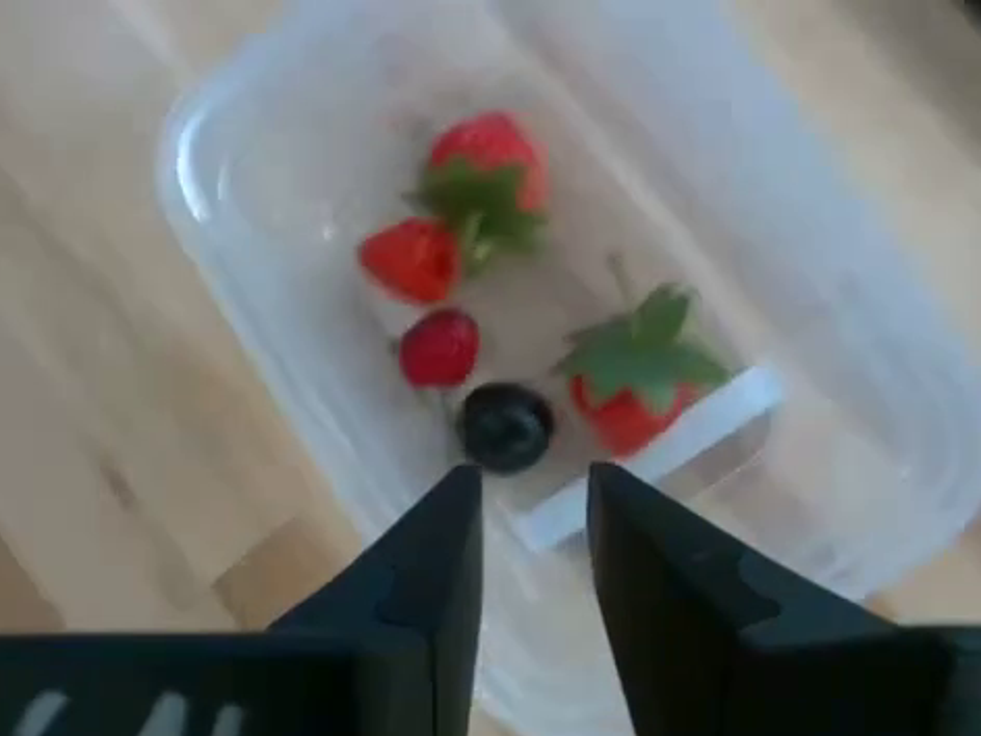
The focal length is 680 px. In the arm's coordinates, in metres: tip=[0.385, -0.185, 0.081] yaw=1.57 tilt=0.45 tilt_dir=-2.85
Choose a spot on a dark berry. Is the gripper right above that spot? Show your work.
Dark berry: at (508, 425)
Going straight down, the gripper lands at: (554, 462)
Offset right in the image: about -0.012 m
Offset up in the image: about 0.010 m
Image right, in the arm's axes = (cos(yaw), sin(yaw)) = (cos(1.57), sin(1.57)) = (0.001, 1.000)
Image up, in the arm's axes = (-sin(yaw), cos(yaw)) = (-1.000, 0.001)
Move = offset right * image right + offset up * image up = -0.012 * (0.001, 1.000) + 0.010 * (-1.000, 0.001) = (-0.010, -0.012) m
Goal = tip + move = (0.385, -0.185) + (-0.010, -0.012) = (0.375, -0.197) m
Distance to move = sqrt((-0.010)^2 + (-0.012)^2) = 0.016 m
Lined up (within 0.02 m)? 0.016 < 0.02, so yes
